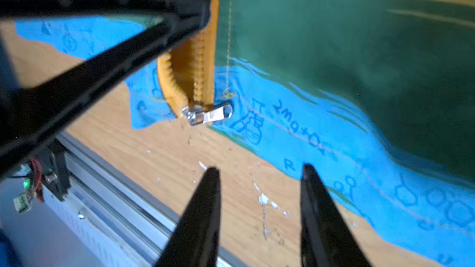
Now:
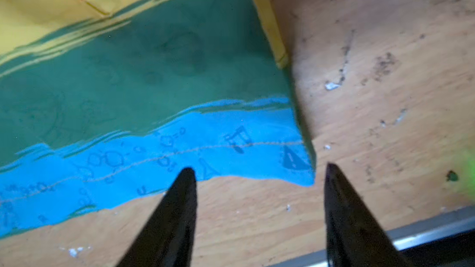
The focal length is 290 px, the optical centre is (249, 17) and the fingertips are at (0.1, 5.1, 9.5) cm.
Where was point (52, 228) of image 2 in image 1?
[262, 165]
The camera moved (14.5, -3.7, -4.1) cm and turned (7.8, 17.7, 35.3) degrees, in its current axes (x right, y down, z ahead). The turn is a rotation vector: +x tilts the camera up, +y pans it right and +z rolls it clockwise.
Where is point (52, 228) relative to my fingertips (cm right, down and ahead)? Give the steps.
In image 1: (262, 165)
Lens distortion: small
Without the rotation = (262, 165) rotated by (-7.8, -17.7, -35.3) degrees = (277, 203)
Parallax in x = 277 - 52 = 225 px
Pixels from centre = 277 - 249 = 28 px
Depth = (focal length × move right - pixels from centre × move ahead) / parallax = (290 × 14.5 - 28 × (-4.1)) / 225 = (4205 - (-114.8)) / 225 = 4319.8 / 225 = 19.2 cm
Right of the camera ≈ -13.1 cm
Down from the camera ≈ 13.1 cm
From the fingertips = (right, down, depth) - fingertips = (-13.1, 13.1, 19.2) - (0.1, 5.1, 9.5) = (-13.2, 8.0, 9.7) cm
Between the fingers? no
